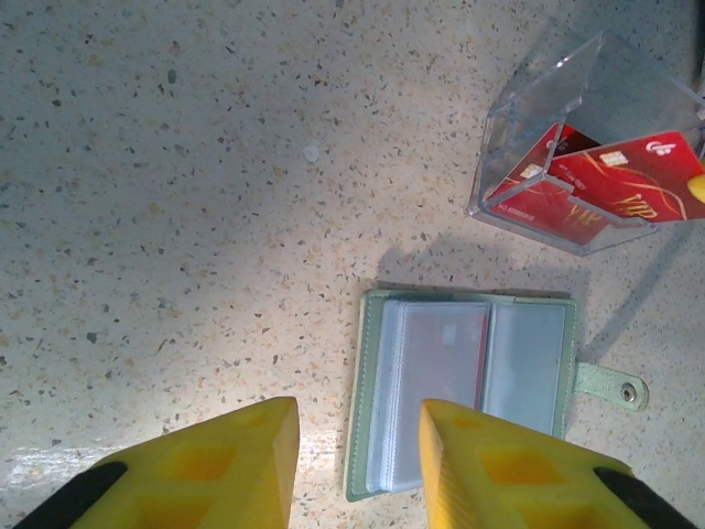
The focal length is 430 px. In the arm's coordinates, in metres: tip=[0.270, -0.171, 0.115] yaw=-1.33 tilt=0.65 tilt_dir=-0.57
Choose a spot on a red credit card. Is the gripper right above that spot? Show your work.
Red credit card: pixel (635, 176)
Going straight down, the gripper lands at: (242, 333)
Offset right in the picture ≈ 0.162 m
Offset up in the picture ≈ 0.069 m
Picture right, in the arm's axes = (cos(yaw), sin(yaw)) = (cos(-1.33), sin(-1.33)) = (0.238, -0.971)
Picture up, in the arm's axes = (-sin(yaw), cos(yaw)) = (0.971, 0.238)
Move = offset right × picture right + offset up × picture up = 0.162 × (0.238, -0.971) + 0.069 × (0.971, 0.238) = (0.106, -0.141) m
Target = tip + move = (0.270, -0.171) + (0.106, -0.141) = (0.376, -0.312) m
Distance to move = √(0.106² + (-0.141)²) = 0.176 m
Lined up (within 0.02 m)? 0.176 ≥ 0.02, so no
